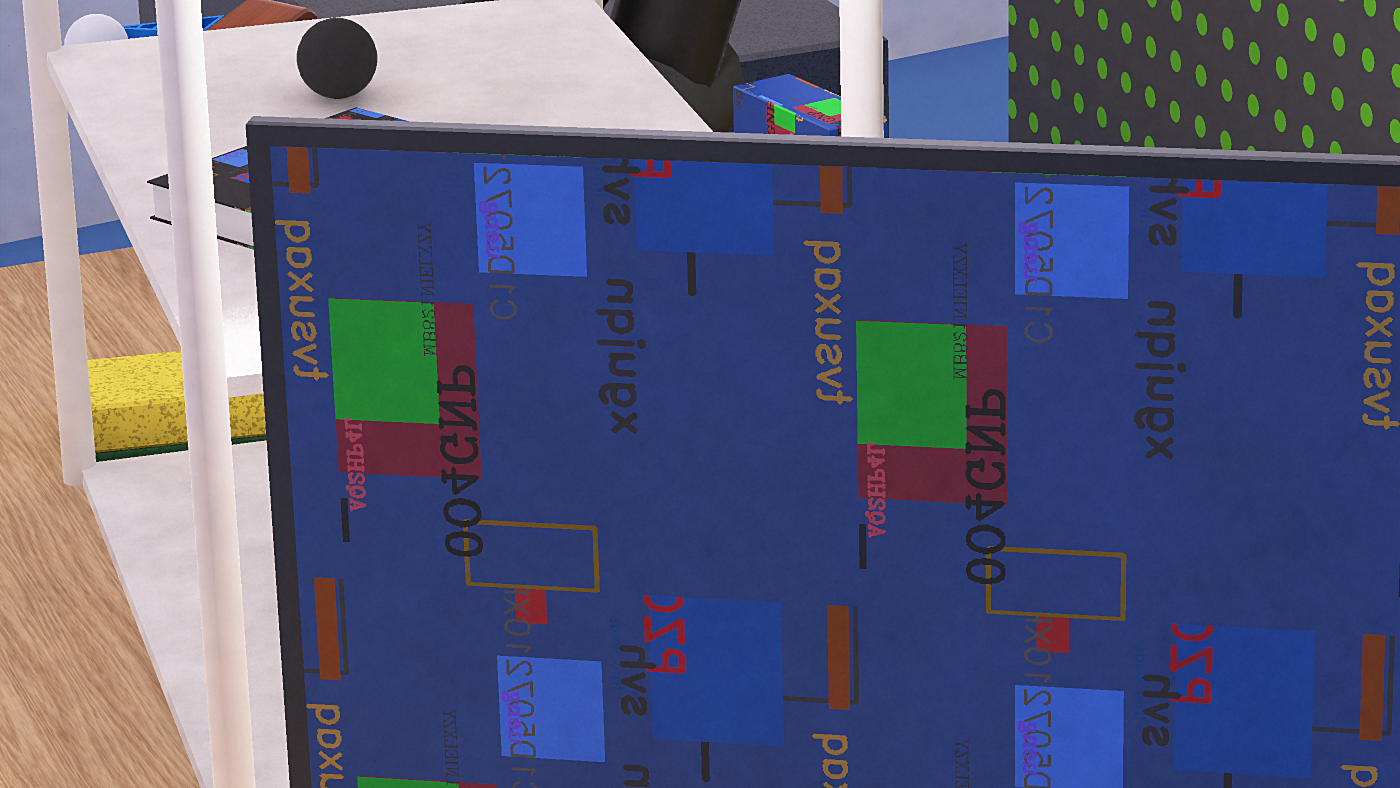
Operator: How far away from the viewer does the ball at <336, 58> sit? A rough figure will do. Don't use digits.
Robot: Two hundred seventeen centimetres.
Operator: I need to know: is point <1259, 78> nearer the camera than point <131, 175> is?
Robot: No.
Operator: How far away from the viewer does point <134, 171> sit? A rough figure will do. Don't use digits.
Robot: Two hundred ten centimetres.
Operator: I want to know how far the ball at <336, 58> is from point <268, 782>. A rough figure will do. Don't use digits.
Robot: Thirty-seven centimetres.
